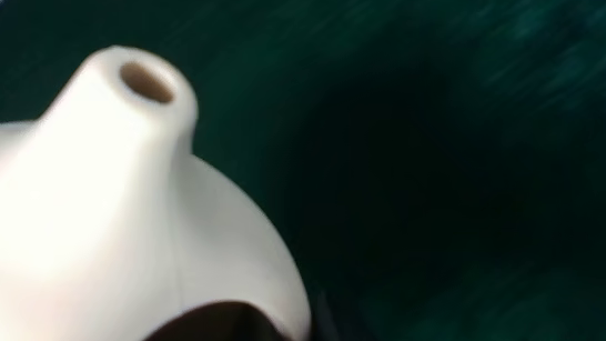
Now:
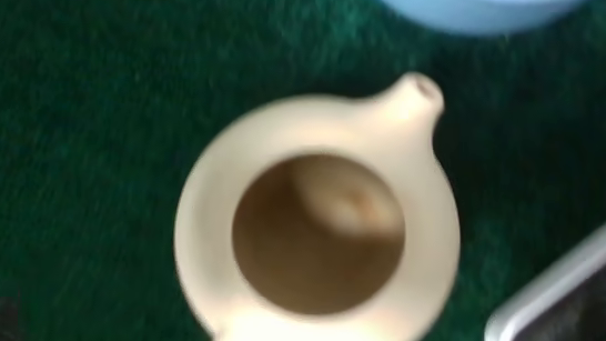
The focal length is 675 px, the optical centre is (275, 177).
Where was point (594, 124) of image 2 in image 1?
out of view
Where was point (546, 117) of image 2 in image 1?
out of view
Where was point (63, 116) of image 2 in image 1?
out of view
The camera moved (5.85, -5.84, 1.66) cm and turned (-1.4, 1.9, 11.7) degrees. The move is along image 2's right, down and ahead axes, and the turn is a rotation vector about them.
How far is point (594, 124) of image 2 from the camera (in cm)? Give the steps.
Same point in image 1: out of view, so can't triangulate
Estimated depth ≈ 25.5 cm
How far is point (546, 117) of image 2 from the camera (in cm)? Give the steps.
Same point in image 1: out of view, so can't triangulate
Estimated depth ≈ 25.5 cm
